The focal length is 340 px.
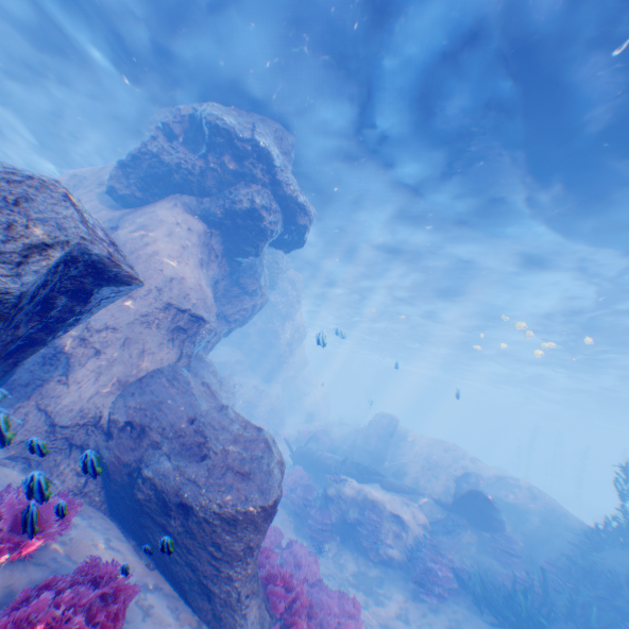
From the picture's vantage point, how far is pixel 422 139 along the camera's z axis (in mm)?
11357

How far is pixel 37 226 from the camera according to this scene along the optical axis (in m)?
3.45

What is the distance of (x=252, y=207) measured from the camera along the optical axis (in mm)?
10805

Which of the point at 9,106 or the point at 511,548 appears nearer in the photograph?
the point at 511,548

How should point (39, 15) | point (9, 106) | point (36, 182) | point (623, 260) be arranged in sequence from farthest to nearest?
point (9, 106) > point (623, 260) > point (39, 15) > point (36, 182)

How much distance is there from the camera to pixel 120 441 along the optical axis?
21.0ft

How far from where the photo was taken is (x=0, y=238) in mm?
3047

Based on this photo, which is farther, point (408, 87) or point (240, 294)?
point (240, 294)

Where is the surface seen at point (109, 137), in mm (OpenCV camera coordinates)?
(-9999, -8655, 16185)

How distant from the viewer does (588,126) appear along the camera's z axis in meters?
9.46

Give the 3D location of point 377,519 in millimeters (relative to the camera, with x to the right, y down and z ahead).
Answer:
(2402, 7801, 13199)

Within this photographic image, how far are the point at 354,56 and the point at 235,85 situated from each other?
4277 mm

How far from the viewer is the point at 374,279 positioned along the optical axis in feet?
81.5

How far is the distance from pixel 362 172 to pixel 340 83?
401cm

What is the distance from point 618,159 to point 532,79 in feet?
13.3

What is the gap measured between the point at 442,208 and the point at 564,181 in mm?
4262

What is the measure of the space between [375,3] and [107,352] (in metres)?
10.1

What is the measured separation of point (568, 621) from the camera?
1050 centimetres

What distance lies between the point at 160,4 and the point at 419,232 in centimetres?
1303

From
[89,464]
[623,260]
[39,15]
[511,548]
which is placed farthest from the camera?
[623,260]

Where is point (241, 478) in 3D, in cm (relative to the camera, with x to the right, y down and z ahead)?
(-129, 290, 603)

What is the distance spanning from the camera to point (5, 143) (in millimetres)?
19846

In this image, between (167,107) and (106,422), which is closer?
(106,422)
